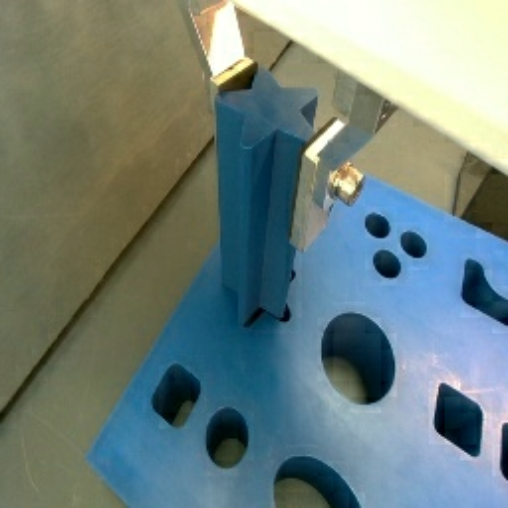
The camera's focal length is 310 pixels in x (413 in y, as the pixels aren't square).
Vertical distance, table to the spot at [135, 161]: 3.8 cm
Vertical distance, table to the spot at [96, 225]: 2.9 cm
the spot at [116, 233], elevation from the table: 1.6 cm
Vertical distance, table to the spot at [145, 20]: 10.1 cm
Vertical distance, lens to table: 21.7 cm
